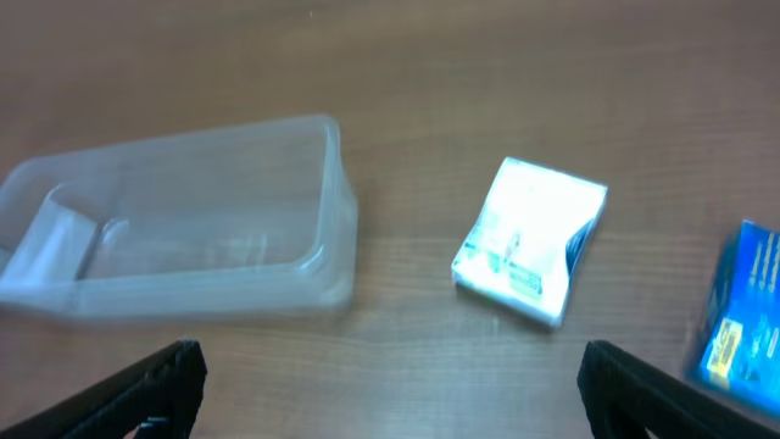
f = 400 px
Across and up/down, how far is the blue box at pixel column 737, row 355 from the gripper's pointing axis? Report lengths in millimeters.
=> 208 millimeters right and 100 millimeters down
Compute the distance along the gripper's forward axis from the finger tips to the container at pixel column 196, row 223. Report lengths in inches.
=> About 12.0 inches
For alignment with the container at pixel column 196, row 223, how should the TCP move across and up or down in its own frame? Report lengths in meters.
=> 0.203 meters left and 0.108 meters down
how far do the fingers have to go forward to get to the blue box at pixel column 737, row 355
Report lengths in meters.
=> About 0.108 meters
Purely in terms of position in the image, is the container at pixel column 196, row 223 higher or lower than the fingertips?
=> Higher
